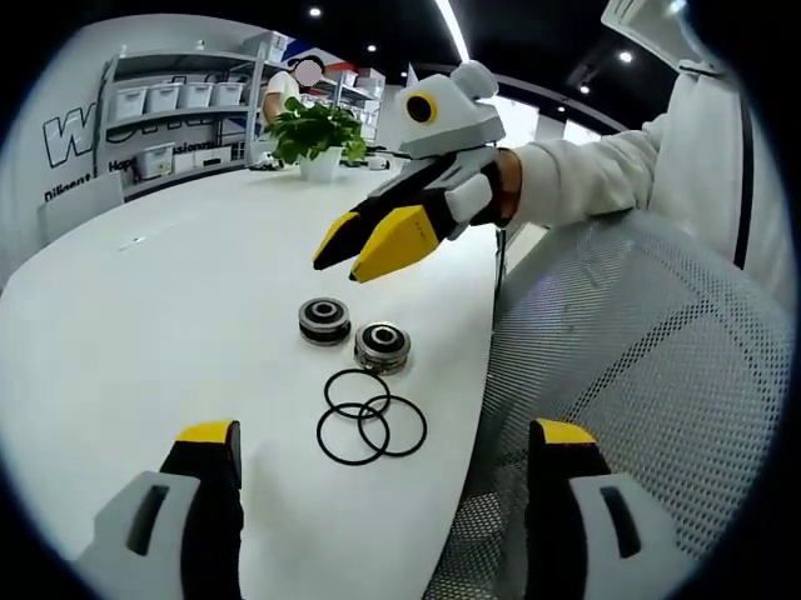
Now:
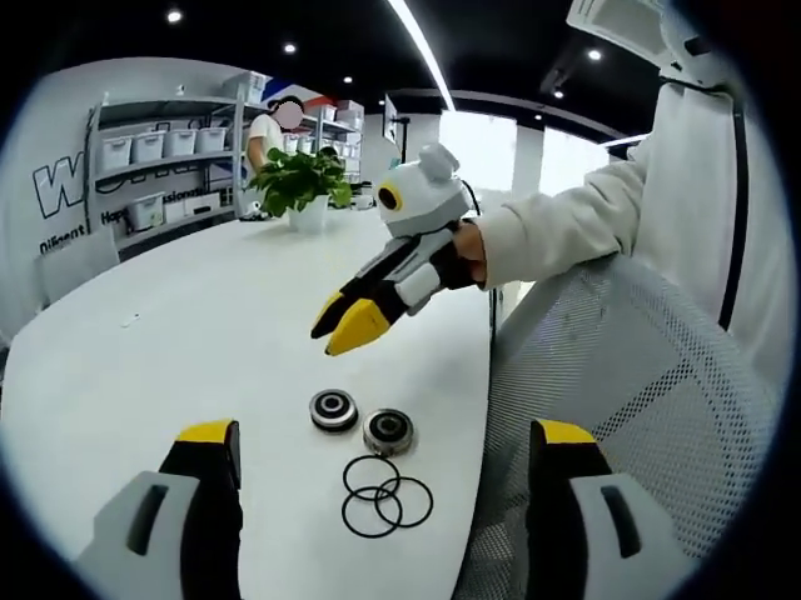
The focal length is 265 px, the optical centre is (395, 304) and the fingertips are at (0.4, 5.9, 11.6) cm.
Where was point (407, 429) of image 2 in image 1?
[404, 344]
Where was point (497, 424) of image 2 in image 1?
[495, 382]
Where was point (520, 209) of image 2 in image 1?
[552, 149]
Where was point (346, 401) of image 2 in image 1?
[340, 309]
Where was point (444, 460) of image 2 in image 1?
[443, 395]
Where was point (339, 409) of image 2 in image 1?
[331, 315]
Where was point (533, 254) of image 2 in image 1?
[563, 195]
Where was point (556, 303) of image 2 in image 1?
[567, 252]
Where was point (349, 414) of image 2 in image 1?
[341, 322]
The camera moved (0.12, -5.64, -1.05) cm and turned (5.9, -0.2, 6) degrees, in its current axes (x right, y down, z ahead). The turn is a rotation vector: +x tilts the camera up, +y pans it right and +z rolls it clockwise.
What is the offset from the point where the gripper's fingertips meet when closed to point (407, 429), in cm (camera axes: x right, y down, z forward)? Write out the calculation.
Match in image 1: (404, 344)
Lens distortion: too large to triangulate
Depth ≈ 20.3 cm
Right of the camera ≈ 1.0 cm
Down from the camera ≈ 10.4 cm
From the fingertips = (right, down, depth) − fingertips = (1.0, 10.4, 20.3) − (0.4, 5.9, 11.6) = (0.6, 4.5, 8.7) cm
Is that point where the fingertips would close? no
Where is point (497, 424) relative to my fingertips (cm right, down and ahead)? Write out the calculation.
Match in image 1: (495, 382)
Lens distortion: too large to triangulate
Depth ≈ 26.5 cm
Right of the camera ≈ 11.7 cm
Down from the camera ≈ 13.7 cm
From the fingertips = (right, down, depth) − fingertips = (11.7, 13.7, 26.5) − (0.4, 5.9, 11.6) = (11.3, 7.8, 14.9) cm
Is that point where the fingertips would close? no
